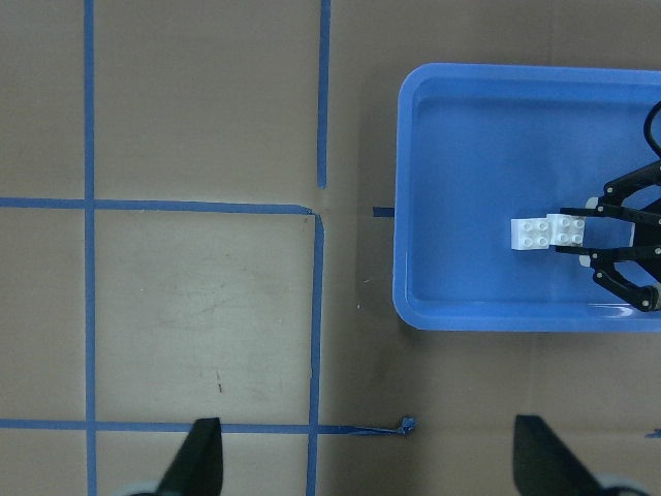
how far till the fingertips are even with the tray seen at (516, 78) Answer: 336 millimeters
